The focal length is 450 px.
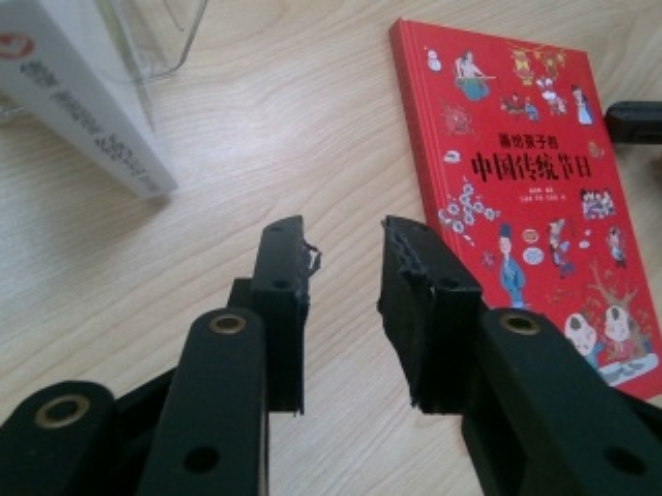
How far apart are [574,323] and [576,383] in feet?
0.810

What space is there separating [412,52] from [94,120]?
0.681 ft

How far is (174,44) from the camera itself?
205 mm

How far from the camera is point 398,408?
0.224 metres

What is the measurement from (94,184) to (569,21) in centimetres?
37.3

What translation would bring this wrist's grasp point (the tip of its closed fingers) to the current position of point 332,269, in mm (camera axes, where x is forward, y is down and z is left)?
(109, 9, 2)

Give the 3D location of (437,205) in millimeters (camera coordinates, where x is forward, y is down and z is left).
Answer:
(247, -23, -57)

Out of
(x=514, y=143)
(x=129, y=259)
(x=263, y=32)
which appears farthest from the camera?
(x=514, y=143)

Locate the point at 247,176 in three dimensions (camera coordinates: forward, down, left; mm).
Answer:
(209, -34, 40)

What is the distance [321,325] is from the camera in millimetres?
213

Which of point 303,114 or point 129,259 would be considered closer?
point 129,259

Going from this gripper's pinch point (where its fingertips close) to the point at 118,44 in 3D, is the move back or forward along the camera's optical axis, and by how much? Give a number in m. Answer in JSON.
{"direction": "forward", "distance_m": 0.024}

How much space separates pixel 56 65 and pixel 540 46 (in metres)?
0.330

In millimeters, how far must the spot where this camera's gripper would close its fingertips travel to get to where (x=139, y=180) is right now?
85

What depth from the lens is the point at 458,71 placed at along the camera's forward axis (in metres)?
0.276

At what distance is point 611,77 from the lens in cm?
37.7

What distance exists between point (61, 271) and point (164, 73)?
3.91 inches

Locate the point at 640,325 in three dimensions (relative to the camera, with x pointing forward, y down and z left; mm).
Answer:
(310, 52, -205)

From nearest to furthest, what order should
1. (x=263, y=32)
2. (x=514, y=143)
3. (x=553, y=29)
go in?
(x=263, y=32)
(x=514, y=143)
(x=553, y=29)

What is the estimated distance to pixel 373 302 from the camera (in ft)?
0.750

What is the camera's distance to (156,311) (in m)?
0.179

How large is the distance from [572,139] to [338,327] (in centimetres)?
21.8

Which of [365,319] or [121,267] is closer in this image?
[121,267]

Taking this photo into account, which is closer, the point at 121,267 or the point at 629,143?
the point at 121,267

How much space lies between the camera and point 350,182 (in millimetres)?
236

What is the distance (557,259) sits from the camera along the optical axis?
284 mm

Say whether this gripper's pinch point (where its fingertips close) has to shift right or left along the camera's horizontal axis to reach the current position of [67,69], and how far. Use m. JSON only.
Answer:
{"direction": "left", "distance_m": 0.050}
